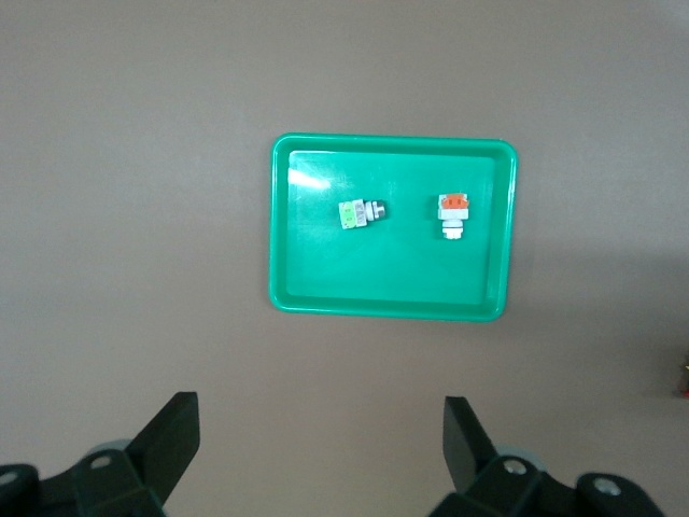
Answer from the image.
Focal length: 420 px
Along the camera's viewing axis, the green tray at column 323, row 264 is 617 mm out.
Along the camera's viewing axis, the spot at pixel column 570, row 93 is 571 mm out.
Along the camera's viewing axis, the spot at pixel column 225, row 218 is 613 mm out.
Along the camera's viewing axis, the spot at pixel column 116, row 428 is 665 mm out.
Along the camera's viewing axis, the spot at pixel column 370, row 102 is 584 mm out.
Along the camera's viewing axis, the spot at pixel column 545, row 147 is 582 mm out.
